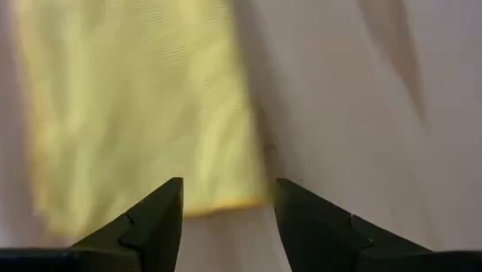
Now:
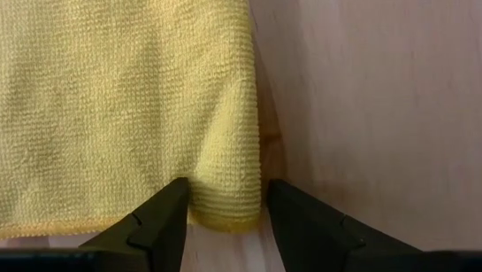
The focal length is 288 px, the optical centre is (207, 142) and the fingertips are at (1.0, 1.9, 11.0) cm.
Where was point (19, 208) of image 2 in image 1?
[115, 205]
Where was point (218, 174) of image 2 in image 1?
[232, 168]
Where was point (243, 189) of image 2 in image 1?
[249, 176]
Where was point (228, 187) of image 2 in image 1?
[239, 176]
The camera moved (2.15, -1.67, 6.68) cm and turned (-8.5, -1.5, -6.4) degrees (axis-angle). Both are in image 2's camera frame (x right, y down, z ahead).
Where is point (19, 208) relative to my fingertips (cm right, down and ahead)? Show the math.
Same point in image 1: (115, 205)
Lens distortion: small
Without the rotation = (115, 205) rotated by (8.5, 1.5, 6.4) degrees = (121, 151)
Disparity in x = 121 − 19 = 102 px
Pixels from centre = 121 − 207 = -86 px
Depth = (focal length × move right − pixels from centre × move ahead) ÷ disparity = (288 × 2.15 − (-86) × 6.68) ÷ 102 = (619.2 − (-574.48)) ÷ 102 = 1193.68 ÷ 102 = 11.7 cm
Right of the camera = (x − centre x) × depth ÷ focal length = (19 − 207) × 11.7 ÷ 288 = -7.6 cm
Down from the camera = (y − centre y) × depth ÷ focal length = (208 − 142) × 11.7 ÷ 288 = 2.7 cm
From the fingertips = (right, down, depth) − fingertips = (-7.6, 2.7, 11.7) − (1.0, 1.9, 11.0) = (-8.6, 0.8, 0.7) cm
Between the fingers? no
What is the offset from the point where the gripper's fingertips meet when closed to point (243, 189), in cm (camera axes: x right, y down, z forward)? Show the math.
Same point in image 1: (249, 176)
Lens distortion: small
Without the rotation = (249, 176) rotated by (8.5, 1.5, 6.4) degrees = (255, 138)
Disparity in y = 138 − 189 = -51 px
Pixels from centre = 138 − 142 = -4 px
Depth = (focal length × move down − pixels from centre × move ahead) ÷ disparity = (288 × (-1.67) − (-4) × 6.68) ÷ (-51) = (-480.96 − (-26.72)) ÷ (-51) = -454.24 ÷ (-51) = 8.9 cm
Right of the camera = (x − centre x) × depth ÷ focal length = (243 − 207) × 8.9 ÷ 288 = 1.1 cm
Down from the camera = (y − centre y) × depth ÷ focal length = (189 − 142) × 8.9 ÷ 288 = 1.5 cm
From the fingertips = (right, down, depth) − fingertips = (1.1, 1.5, 8.9) − (1.0, 1.9, 11.0) = (0.1, -0.4, -2.1) cm
Between the fingers? maybe
